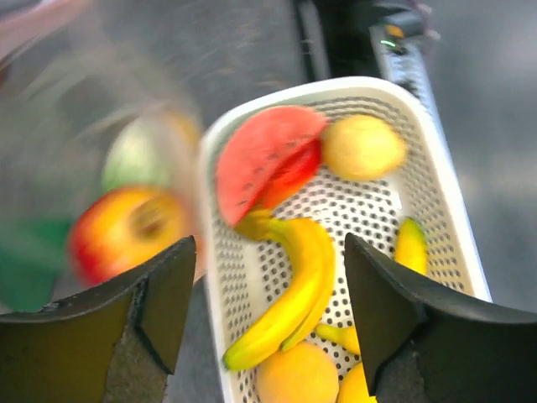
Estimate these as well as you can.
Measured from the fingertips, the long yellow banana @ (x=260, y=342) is 0.158 meters away.
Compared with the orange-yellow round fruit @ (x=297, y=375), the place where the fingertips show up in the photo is higher.
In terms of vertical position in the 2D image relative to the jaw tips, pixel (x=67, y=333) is further down.
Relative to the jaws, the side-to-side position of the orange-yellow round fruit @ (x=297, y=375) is 0.024 meters right.
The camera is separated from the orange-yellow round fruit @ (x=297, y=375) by 0.303 meters.
